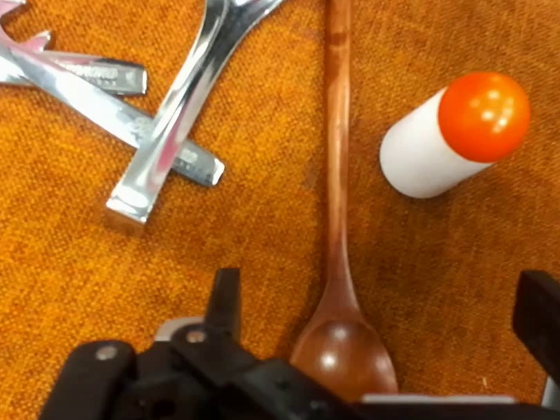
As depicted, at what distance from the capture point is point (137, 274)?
18.8 cm

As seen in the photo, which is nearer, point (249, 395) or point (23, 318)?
point (249, 395)

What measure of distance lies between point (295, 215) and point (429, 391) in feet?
0.287

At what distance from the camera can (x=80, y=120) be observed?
0.196 metres

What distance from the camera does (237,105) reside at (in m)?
0.207

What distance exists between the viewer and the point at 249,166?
203 millimetres

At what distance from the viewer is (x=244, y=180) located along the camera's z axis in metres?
0.202

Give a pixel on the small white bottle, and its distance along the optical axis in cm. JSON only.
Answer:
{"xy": [415, 152], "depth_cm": 17.5}

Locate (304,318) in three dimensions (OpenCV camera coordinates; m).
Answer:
(0.010, 0.042, 0.194)

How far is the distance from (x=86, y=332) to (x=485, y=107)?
0.152 m

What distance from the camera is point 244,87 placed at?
21.0cm

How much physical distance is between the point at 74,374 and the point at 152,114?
125mm

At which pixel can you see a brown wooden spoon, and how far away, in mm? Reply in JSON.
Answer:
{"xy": [338, 183], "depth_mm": 201}

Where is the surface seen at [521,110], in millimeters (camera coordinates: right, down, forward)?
(71, -29, 148)

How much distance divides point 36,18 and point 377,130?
0.143 metres

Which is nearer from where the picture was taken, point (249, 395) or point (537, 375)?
point (249, 395)

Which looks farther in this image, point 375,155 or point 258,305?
point 375,155

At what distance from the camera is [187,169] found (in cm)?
19.4

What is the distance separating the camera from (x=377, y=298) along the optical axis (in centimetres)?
20.0
